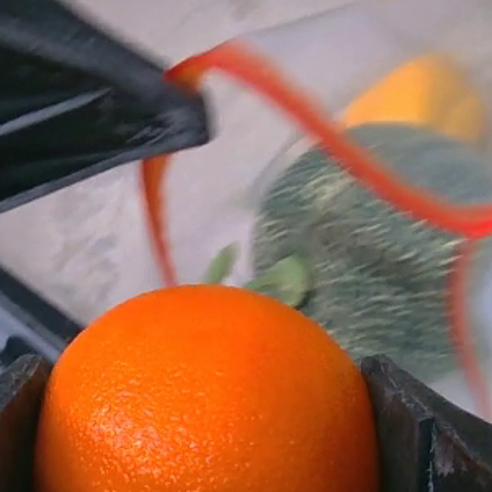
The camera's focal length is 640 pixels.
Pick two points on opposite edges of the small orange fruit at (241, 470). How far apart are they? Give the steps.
Real span ≈ 6.3 cm
Edge pixels: (35, 470), (376, 470)
Span in pixels = 376 - 35 = 341 px
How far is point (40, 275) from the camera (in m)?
0.626
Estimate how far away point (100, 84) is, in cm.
17.0
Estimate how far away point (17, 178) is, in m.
0.186
